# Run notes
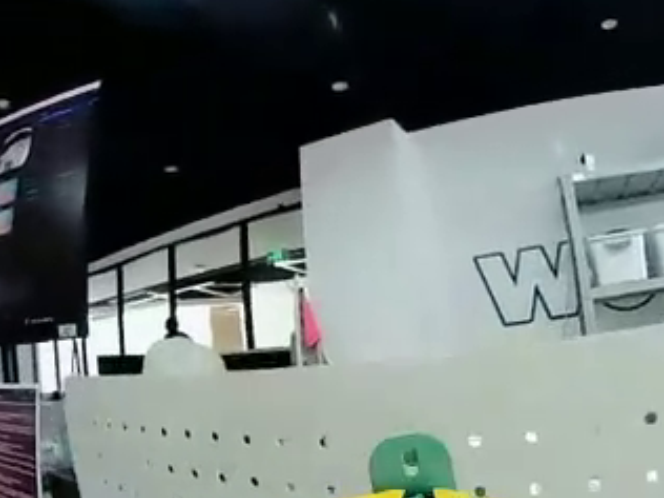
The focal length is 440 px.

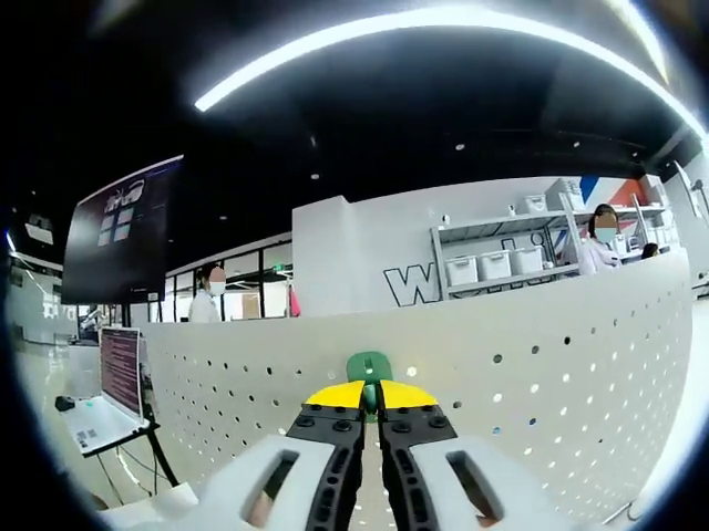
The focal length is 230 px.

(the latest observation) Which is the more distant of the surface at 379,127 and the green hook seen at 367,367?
The surface at 379,127.
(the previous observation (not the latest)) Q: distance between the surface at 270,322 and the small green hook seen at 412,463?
4.01 metres.
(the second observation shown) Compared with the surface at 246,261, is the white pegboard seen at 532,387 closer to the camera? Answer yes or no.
Yes.
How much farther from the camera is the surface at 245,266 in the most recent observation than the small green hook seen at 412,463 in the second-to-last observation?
3.77 metres.
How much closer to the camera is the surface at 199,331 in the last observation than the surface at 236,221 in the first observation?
4.05 metres.
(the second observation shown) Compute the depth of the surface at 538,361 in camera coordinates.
0.11 metres.
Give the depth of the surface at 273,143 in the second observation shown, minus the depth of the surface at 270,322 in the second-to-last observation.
-2.09 metres.
